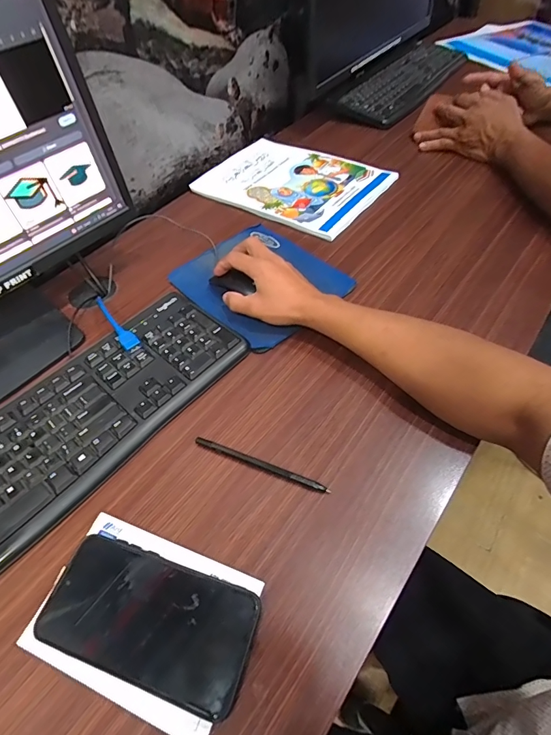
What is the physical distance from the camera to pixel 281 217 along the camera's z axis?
632 millimetres

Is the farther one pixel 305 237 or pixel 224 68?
pixel 224 68

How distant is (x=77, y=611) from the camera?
308 millimetres

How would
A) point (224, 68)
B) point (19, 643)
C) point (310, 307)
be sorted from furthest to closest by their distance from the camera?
point (224, 68) → point (310, 307) → point (19, 643)

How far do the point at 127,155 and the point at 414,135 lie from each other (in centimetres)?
52.4

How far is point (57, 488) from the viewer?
371 mm

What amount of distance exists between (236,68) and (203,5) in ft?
0.358

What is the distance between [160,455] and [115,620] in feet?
0.459

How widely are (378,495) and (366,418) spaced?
0.078m

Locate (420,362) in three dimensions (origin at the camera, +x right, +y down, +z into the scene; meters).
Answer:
(0.137, -0.005, 0.380)

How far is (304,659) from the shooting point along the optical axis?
295 mm

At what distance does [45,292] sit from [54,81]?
270 mm

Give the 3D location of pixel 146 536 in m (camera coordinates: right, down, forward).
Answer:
(-0.113, 0.148, 0.352)

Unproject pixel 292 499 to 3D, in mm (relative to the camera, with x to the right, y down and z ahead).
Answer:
(16, 120, 364)

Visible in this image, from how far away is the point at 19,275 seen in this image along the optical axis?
467mm

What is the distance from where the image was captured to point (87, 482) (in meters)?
0.378

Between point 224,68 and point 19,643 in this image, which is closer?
point 19,643

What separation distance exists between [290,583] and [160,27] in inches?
29.52

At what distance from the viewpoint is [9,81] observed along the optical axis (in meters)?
0.384

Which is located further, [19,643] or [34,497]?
[34,497]

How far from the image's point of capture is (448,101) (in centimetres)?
71.4

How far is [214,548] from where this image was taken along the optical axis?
0.339 metres

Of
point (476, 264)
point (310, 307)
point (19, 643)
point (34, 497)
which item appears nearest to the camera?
point (19, 643)
